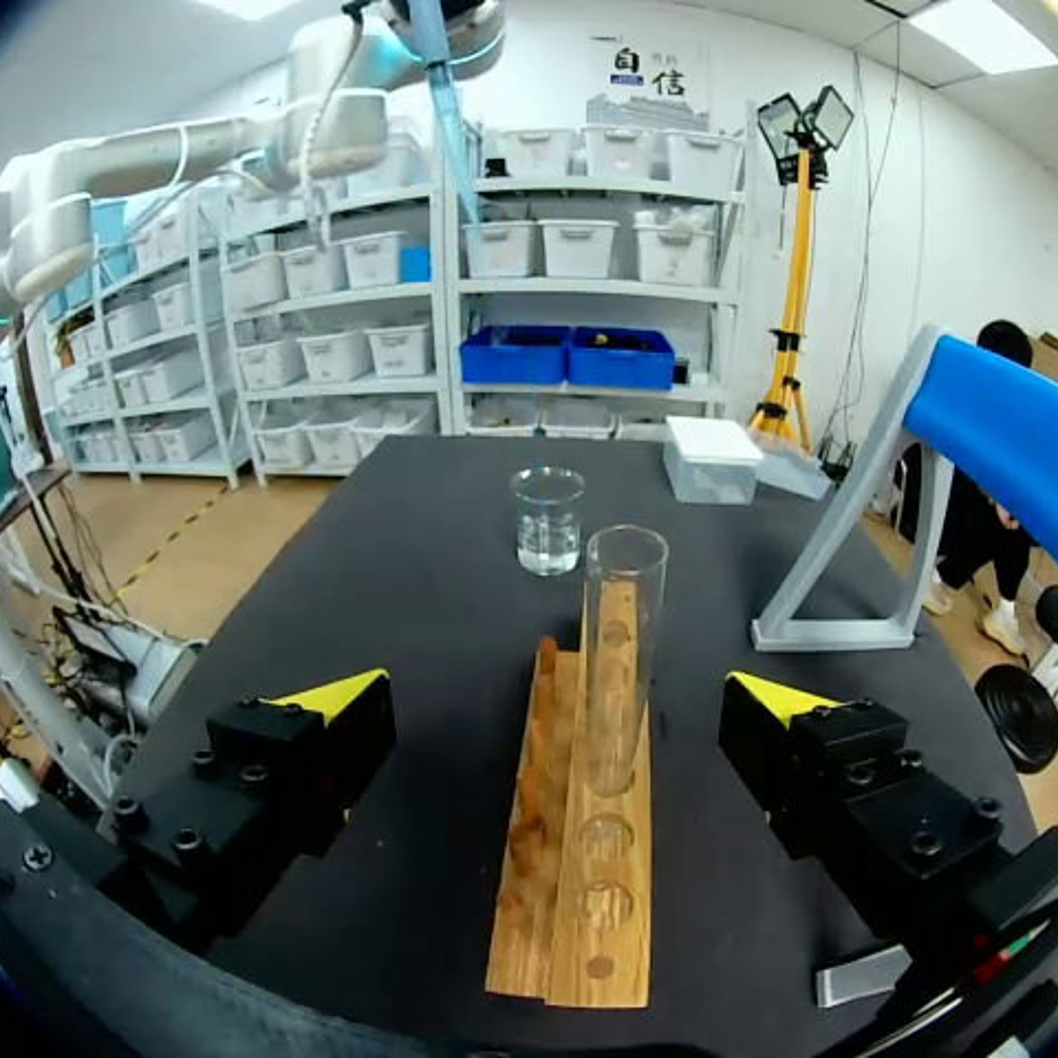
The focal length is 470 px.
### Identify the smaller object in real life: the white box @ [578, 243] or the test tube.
test tube

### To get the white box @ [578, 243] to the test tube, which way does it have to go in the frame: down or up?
down

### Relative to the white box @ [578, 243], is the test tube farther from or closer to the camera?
closer

